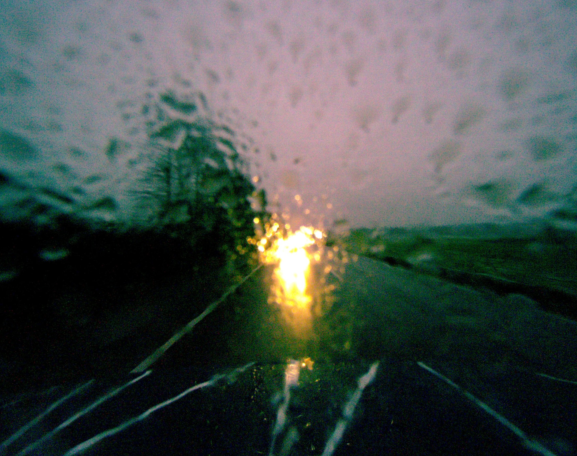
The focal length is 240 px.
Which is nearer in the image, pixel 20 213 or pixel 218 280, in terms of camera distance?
pixel 20 213

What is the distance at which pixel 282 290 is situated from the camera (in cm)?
747

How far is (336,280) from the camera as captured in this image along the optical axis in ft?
28.9

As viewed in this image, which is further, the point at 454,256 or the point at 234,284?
the point at 454,256

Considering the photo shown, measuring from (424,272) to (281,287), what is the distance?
288 inches

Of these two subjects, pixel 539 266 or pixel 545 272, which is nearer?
pixel 545 272

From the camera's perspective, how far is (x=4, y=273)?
6280mm

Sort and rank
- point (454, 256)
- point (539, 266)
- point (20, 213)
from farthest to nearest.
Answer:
point (454, 256)
point (539, 266)
point (20, 213)

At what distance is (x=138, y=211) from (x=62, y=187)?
1506 cm

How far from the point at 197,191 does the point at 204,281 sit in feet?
73.0

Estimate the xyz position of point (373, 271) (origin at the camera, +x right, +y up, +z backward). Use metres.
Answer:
(3.98, -2.05, -11.18)

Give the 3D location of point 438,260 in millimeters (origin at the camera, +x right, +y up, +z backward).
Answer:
(14820, -3192, -23505)

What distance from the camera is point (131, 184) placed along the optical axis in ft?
79.0

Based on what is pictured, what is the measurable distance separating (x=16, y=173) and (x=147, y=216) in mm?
16470

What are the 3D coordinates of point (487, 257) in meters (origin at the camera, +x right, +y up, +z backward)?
(21.65, -3.20, -25.67)

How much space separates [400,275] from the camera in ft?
33.4

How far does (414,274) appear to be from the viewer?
10810 mm

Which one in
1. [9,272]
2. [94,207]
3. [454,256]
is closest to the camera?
[9,272]

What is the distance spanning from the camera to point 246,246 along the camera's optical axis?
35080mm

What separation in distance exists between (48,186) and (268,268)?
28.4 ft

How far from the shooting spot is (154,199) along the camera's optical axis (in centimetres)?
2535

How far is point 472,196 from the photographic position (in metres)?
1.94

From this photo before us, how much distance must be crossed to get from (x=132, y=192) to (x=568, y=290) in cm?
3109
